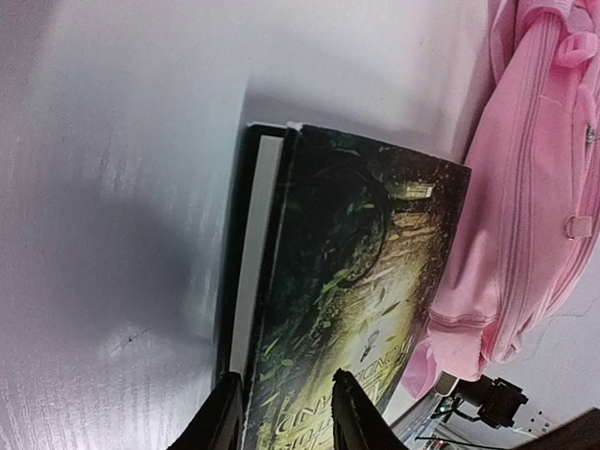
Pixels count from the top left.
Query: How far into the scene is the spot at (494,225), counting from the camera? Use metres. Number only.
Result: 0.174
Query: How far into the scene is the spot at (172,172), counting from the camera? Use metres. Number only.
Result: 0.070
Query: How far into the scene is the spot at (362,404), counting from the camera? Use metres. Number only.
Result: 0.073
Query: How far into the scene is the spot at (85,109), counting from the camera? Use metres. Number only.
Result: 0.052
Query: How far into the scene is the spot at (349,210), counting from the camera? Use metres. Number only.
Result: 0.087
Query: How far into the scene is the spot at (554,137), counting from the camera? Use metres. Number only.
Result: 0.152
